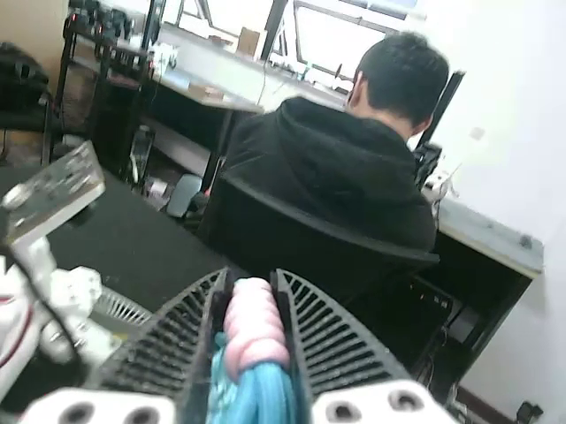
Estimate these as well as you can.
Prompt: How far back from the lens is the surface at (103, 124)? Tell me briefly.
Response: The surface at (103, 124) lies at roughly 247.0 centimetres from the camera.

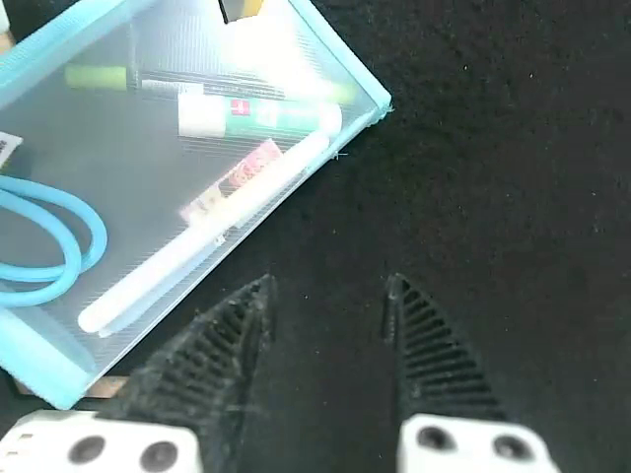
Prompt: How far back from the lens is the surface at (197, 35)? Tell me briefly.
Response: The surface at (197, 35) lies at roughly 23.1 centimetres from the camera.

